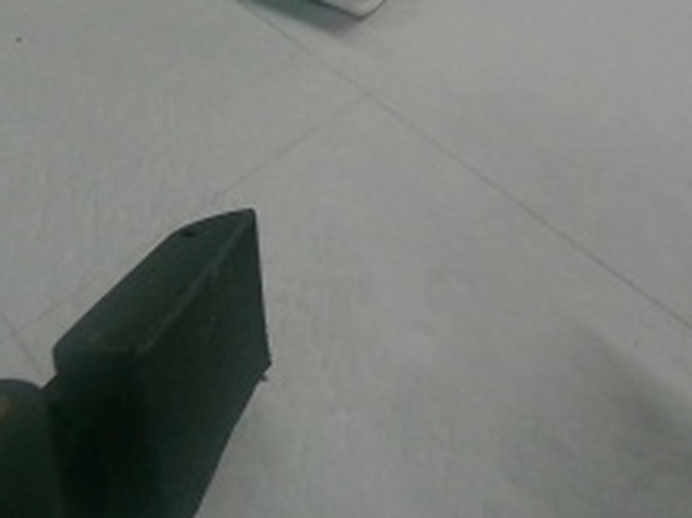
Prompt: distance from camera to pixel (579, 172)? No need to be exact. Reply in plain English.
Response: Along the camera's viewing axis, pixel (579, 172) is 15cm out.

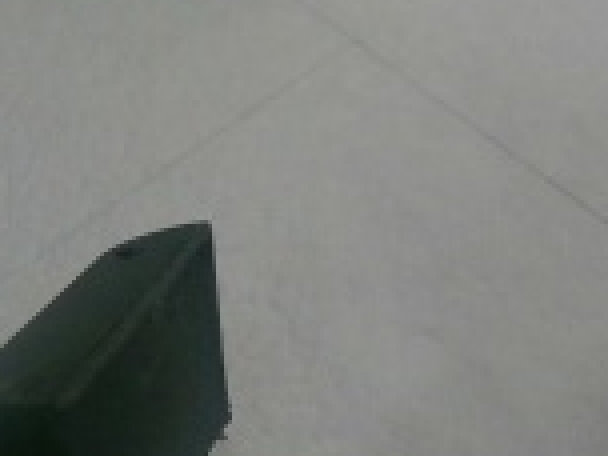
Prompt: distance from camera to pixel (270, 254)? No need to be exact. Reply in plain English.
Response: Along the camera's viewing axis, pixel (270, 254) is 15cm out.

